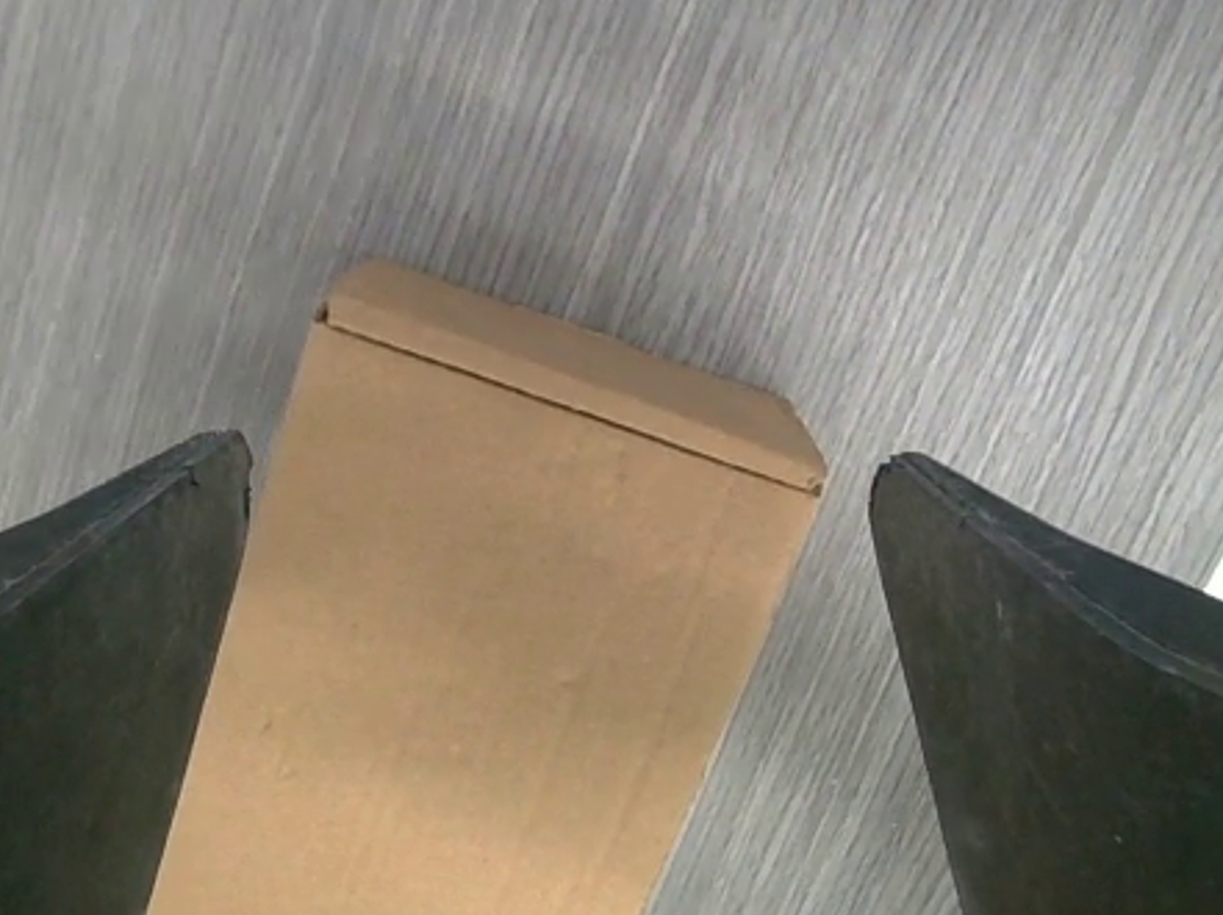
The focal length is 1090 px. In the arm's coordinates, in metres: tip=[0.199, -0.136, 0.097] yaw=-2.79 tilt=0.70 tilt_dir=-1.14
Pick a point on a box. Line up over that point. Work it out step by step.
Box: pixel (531, 530)
Going straight down, the gripper lands at: (573, 409)
Gap right in the picture ≈ -0.007 m
Gap up in the picture ≈ -0.022 m
Picture right, in the arm's axes = (cos(yaw), sin(yaw)) = (cos(-2.79), sin(-2.79)) = (-0.939, -0.344)
Picture up, in the arm's axes = (-sin(yaw), cos(yaw)) = (0.344, -0.939)
Move = gap right × picture right + gap up × picture up = -0.007 × (-0.939, -0.344) + (-0.022) × (0.344, -0.939) = (-0.001, 0.023) m
Goal = tip + move = (0.199, -0.136) + (-0.001, 0.023) = (0.198, -0.113) m
Length of the move = √((-0.001)² + 0.023²) = 0.023 m
Lined up before the move (within 0.02 m)? 0.023 ≥ 0.02, so no
